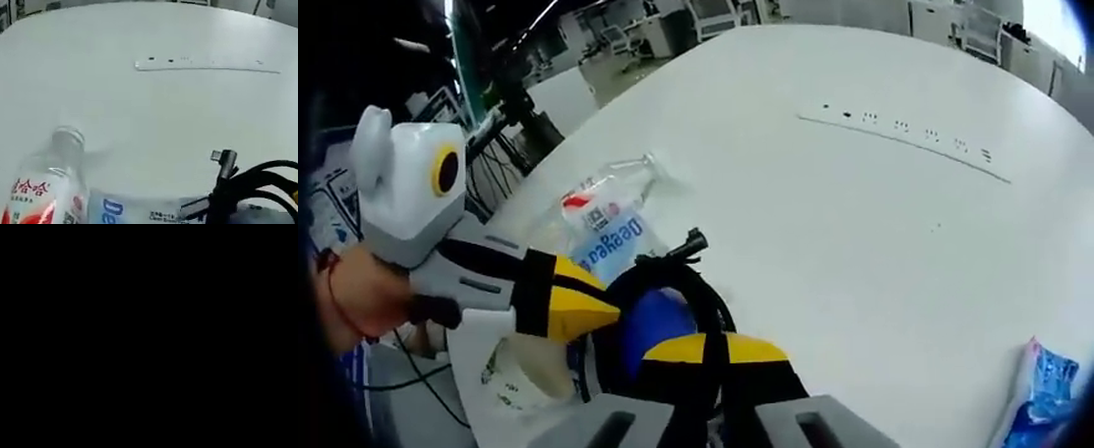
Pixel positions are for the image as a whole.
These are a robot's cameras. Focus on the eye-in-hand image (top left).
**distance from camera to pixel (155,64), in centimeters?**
Relative to the camera, pixel (155,64) sits at a depth of 35.2cm.

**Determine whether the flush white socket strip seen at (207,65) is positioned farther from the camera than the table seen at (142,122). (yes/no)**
yes

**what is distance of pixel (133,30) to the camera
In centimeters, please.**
In camera coordinates, pixel (133,30) has a depth of 48.9cm.

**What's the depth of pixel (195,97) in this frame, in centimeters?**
Along the camera's viewing axis, pixel (195,97) is 28.4cm out.

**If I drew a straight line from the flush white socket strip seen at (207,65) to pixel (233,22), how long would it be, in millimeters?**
Taking depth into account, the flush white socket strip seen at (207,65) and pixel (233,22) are 426mm apart.

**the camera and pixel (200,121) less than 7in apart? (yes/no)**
no

